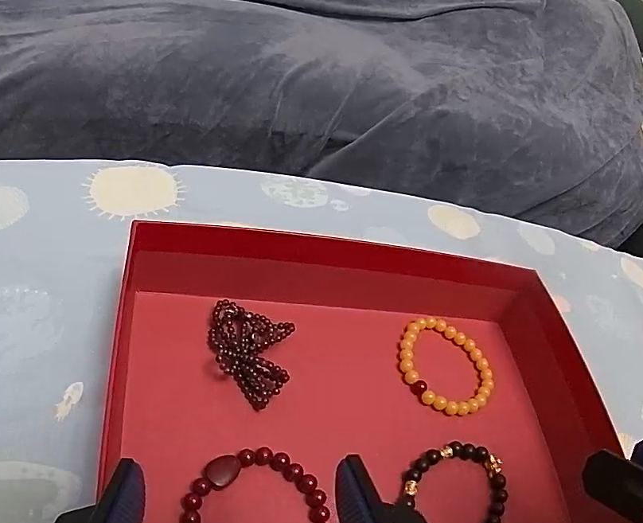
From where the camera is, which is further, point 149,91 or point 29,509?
point 149,91

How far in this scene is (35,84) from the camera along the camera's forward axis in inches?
24.11

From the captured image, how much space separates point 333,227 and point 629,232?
1082mm

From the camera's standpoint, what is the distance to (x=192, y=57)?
0.696 meters

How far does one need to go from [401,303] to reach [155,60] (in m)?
0.583

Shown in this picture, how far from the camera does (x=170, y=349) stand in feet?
0.753

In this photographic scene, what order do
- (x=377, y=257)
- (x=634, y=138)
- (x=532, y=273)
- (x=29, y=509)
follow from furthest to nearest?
(x=634, y=138)
(x=532, y=273)
(x=377, y=257)
(x=29, y=509)

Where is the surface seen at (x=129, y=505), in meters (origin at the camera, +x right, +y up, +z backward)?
(-0.042, -0.054, -0.093)

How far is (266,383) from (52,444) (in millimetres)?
104

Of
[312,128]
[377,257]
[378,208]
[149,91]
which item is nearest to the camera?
[377,257]

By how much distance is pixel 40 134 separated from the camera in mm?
646

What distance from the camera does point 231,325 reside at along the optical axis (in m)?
0.242

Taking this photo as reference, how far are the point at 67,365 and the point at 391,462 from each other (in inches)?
6.45

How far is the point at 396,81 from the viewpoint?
82.6 centimetres

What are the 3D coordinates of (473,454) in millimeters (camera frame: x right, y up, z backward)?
(82, -96, -232)

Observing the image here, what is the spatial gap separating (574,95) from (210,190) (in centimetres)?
106.7

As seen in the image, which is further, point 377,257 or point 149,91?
point 149,91

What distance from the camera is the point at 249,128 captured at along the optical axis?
29.30 inches

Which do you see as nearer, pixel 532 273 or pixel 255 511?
pixel 255 511

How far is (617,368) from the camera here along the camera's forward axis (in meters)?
0.340

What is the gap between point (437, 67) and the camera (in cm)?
95.1

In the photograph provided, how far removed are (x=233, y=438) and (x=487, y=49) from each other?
113.1cm

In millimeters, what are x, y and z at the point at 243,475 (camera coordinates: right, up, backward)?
(-32, -91, -193)
